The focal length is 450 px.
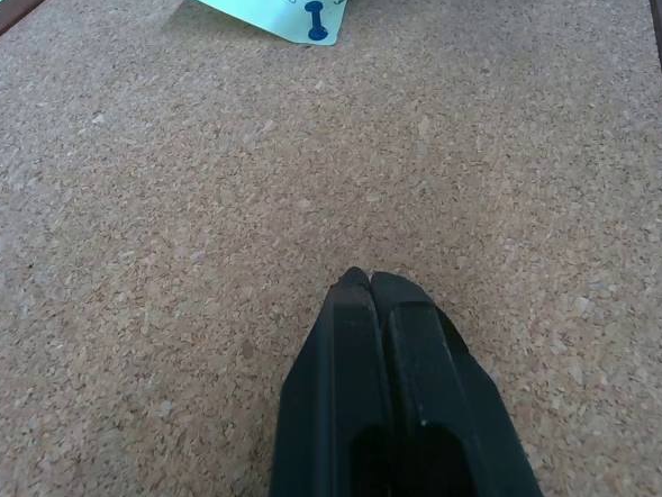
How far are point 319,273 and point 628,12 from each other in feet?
0.515

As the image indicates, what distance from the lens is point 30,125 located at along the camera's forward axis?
153mm

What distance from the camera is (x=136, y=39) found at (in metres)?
0.180

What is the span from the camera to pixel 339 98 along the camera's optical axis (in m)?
0.147

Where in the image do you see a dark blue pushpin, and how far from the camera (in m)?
(315, 20), 0.168 m

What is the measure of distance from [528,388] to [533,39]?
128 millimetres

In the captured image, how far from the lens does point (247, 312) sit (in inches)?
4.16

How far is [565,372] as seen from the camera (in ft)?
0.301

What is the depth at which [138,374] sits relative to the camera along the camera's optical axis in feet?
0.325

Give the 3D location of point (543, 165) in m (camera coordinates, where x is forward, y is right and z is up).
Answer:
(0.124, 0.060, 0.023)

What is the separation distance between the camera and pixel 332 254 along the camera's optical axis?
113 mm

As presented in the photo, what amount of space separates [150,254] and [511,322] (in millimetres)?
92

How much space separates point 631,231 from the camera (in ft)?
0.359

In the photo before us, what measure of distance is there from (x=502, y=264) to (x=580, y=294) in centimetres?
1.8

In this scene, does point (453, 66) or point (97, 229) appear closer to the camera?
point (97, 229)

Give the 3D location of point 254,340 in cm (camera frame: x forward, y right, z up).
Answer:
(10.2, -1.7, -2.1)

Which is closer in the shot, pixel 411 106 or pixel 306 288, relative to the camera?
pixel 306 288
